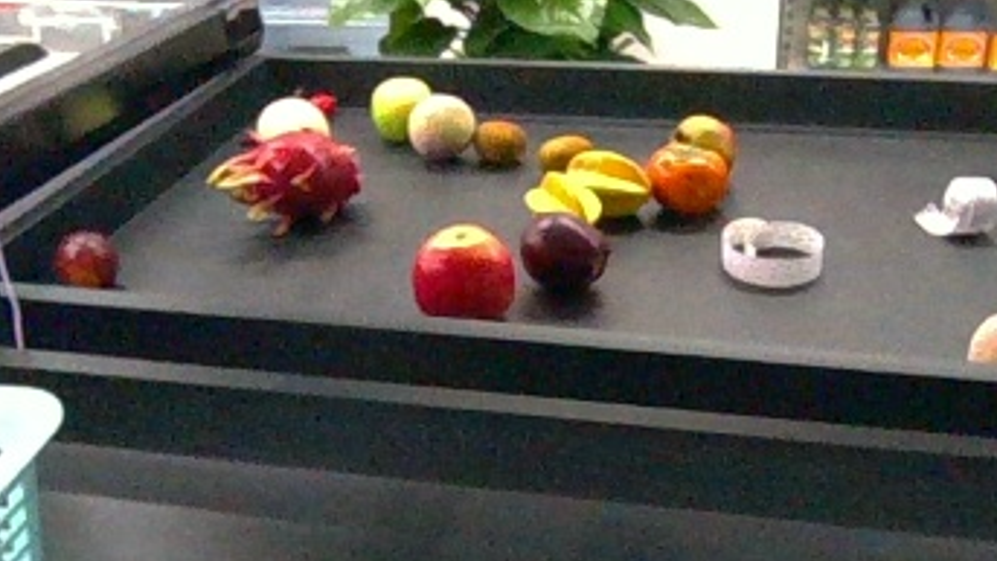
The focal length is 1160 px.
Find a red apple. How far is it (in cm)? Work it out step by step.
Position in the image: (460, 265)
Opposite edges: (414, 271), (513, 271)
Size in the image = 513 - 414 = 99 px
Actual size: about 8.7 cm
Distance from the camera = focal length * actual size / size in the image = 1160 * 8.7 / 99 = 101.9 cm
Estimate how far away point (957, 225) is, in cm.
118.2
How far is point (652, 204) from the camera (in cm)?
124.4
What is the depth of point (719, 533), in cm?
79.1
